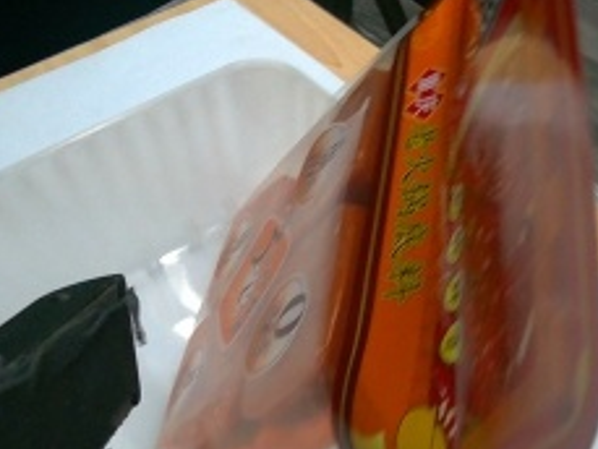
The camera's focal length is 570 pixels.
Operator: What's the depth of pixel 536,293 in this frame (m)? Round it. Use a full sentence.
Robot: The range from the camera to pixel 536,293 is 0.10 metres.
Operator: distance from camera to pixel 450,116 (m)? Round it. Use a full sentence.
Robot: The distance between the lens and pixel 450,116 is 0.15 metres.
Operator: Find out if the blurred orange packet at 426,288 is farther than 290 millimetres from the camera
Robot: No
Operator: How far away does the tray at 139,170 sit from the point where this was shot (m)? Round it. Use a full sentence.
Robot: In camera coordinates, the tray at 139,170 has a depth of 0.28 metres.
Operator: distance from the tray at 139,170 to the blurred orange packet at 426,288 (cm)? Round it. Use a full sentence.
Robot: The tray at 139,170 and the blurred orange packet at 426,288 sit about 19 centimetres from each other.
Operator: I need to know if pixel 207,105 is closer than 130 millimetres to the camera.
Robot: No
